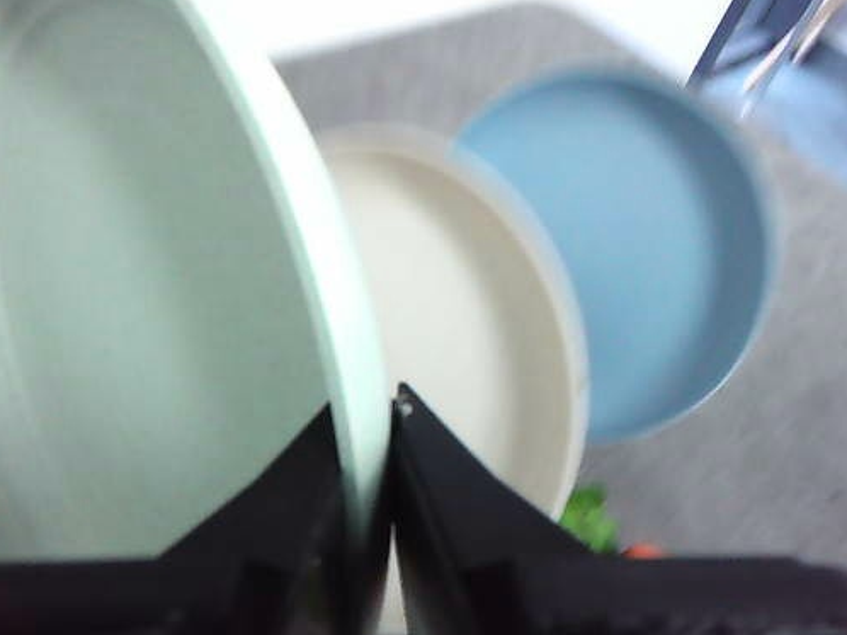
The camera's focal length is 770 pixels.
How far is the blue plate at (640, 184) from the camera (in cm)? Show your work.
Actual size ≈ 18.7 cm
Edges: (569, 73), (711, 392)
Size in pixels = √((711 − 569)² + (392 − 73)²) = 349 px
Depth = focal length × actual size ÷ size in pixels = 770 × 18.7 ÷ 349 = 41.3 cm
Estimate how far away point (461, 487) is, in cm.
9.4
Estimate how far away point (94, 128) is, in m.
0.179
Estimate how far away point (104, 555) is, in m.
0.200
